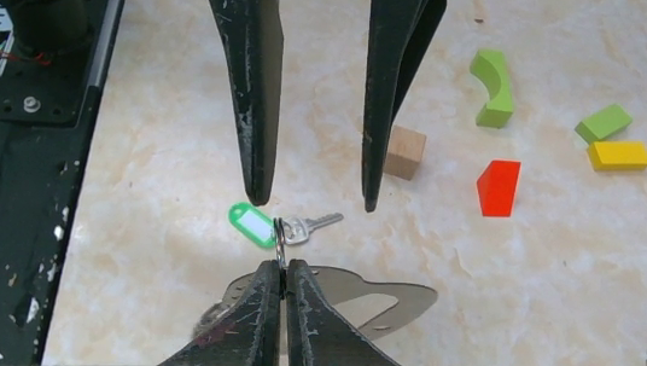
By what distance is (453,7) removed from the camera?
23.03 inches

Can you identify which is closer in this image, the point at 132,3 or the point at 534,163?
the point at 534,163

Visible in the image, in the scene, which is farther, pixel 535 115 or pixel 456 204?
pixel 535 115

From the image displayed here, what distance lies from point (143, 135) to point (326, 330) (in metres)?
0.392

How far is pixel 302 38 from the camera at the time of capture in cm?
53.1

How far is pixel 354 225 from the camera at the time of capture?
1.408ft

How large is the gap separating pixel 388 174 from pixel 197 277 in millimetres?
185

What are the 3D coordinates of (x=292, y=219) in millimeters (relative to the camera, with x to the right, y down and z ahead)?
(-26, 30, 425)

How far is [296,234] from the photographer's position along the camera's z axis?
1.367ft

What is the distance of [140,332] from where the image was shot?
1.185ft

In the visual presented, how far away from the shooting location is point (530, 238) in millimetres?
446

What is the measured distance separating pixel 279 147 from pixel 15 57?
9.89 inches

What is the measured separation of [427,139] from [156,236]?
25.5 cm

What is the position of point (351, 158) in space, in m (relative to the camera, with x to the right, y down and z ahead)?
(0.024, -0.021, 0.463)

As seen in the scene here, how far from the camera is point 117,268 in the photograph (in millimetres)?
383

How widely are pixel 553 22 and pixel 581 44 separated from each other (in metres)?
0.039

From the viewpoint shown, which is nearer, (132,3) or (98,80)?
(98,80)

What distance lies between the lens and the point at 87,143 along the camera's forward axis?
0.436 meters

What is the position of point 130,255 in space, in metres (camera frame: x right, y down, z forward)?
(-0.147, 0.055, 0.390)

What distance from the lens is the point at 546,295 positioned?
1.379 ft

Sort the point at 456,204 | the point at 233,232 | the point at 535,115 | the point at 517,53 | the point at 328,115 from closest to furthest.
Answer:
the point at 233,232
the point at 456,204
the point at 328,115
the point at 535,115
the point at 517,53

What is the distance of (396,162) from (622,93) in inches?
10.98

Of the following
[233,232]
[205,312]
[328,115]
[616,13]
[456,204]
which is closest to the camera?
[205,312]
